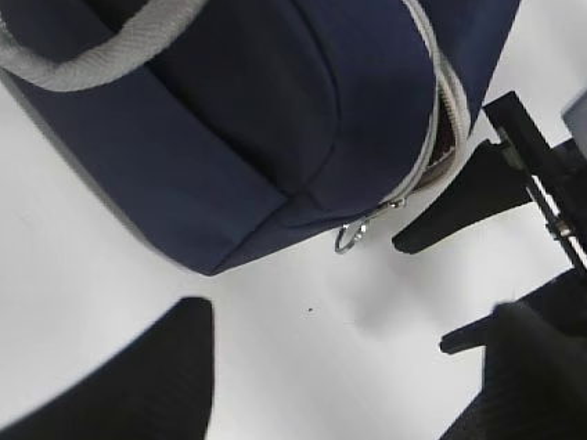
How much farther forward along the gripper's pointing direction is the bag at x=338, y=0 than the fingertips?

6.7 cm

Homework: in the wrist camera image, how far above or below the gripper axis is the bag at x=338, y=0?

up 5.6 cm

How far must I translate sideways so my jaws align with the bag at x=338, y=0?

left 0.4 cm

